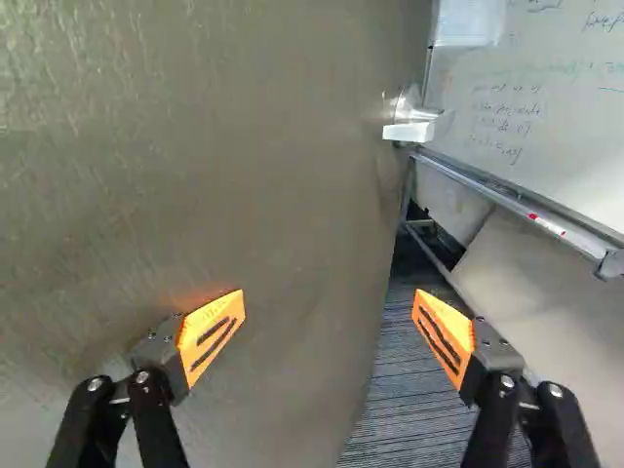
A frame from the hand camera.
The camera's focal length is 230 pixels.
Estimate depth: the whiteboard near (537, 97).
75.7 centimeters
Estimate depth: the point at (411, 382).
98.5 centimeters
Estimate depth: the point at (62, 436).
7.8 centimeters
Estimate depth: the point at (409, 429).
84.9 centimeters
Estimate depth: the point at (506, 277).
109.4 centimeters
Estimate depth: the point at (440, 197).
187.1 centimeters
